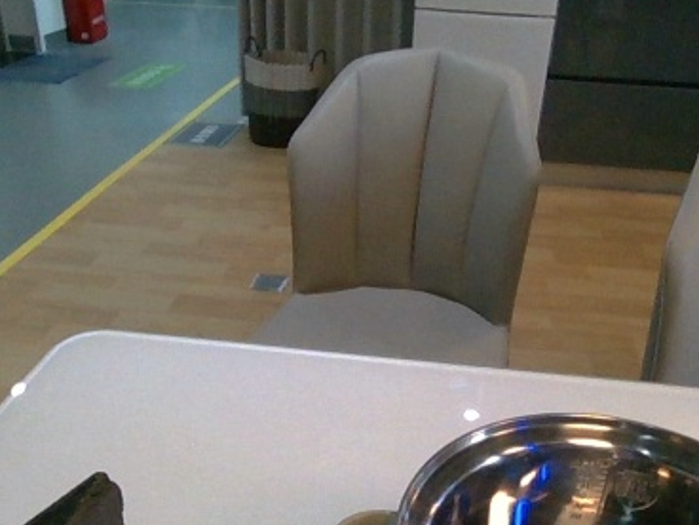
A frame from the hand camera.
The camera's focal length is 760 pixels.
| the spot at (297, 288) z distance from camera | 1.58m |
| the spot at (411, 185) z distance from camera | 1.50m |
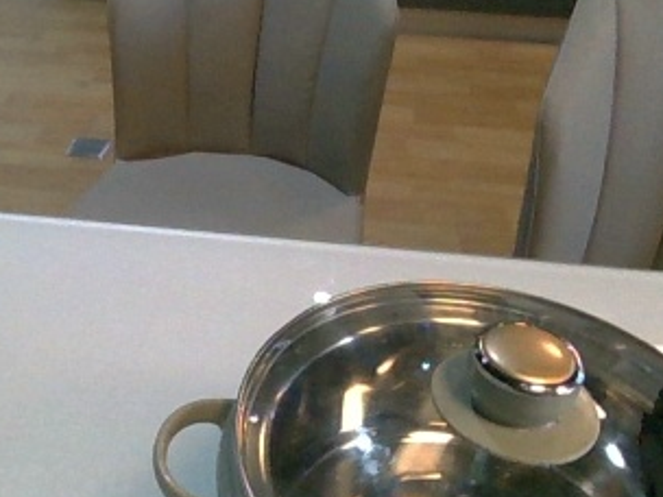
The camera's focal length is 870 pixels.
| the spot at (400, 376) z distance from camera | 0.45m |
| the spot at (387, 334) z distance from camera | 0.47m |
